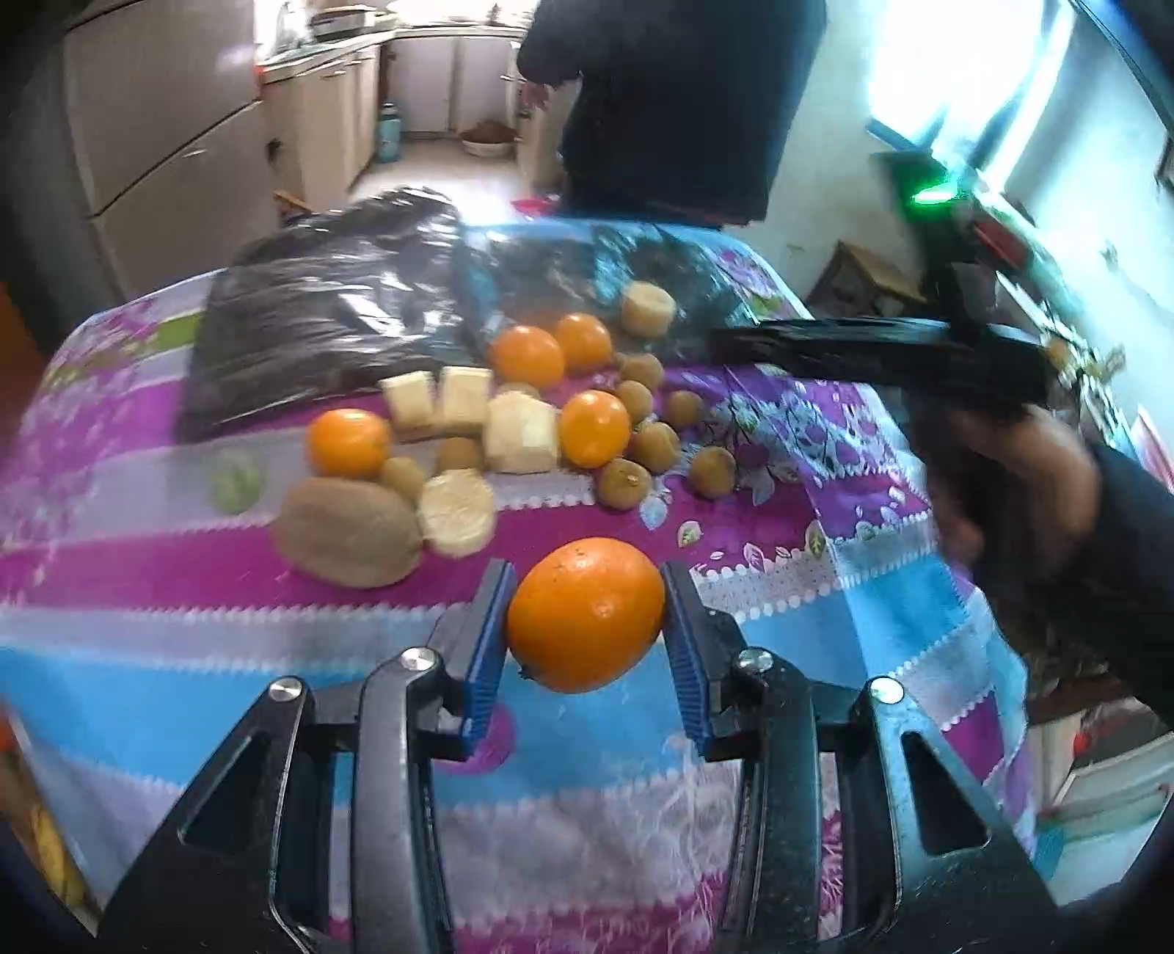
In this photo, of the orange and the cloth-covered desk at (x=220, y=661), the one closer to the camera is the orange.
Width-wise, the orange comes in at 0.042 m.
